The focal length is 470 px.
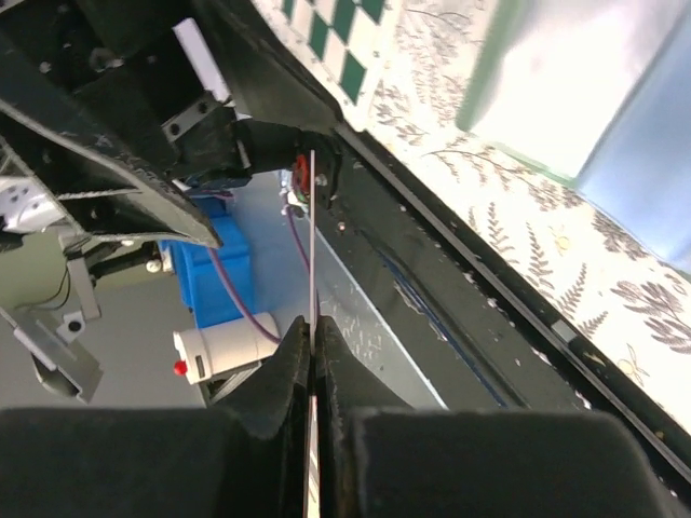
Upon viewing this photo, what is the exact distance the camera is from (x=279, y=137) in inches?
20.39

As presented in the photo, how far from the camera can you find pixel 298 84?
19.2cm

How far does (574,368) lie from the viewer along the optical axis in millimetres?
287

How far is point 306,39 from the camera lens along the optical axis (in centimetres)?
48.2

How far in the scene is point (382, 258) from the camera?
444 mm

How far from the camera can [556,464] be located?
3.1cm

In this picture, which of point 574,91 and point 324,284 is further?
point 324,284

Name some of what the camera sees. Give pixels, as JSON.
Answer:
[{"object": "card", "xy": [313, 232]}]

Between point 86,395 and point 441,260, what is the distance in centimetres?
61.5

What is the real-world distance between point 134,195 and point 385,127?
0.863 feet

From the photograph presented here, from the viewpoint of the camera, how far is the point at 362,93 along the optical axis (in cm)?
41.6

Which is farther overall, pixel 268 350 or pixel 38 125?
pixel 268 350

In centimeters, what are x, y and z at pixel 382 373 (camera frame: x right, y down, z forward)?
(3.8, 12.1, 49.5)

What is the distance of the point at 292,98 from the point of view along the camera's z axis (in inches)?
7.94

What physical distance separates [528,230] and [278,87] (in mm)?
177

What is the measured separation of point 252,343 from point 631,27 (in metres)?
0.677

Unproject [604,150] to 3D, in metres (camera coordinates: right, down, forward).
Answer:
(0.128, -0.054, 0.240)

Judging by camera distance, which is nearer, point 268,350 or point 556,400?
point 556,400
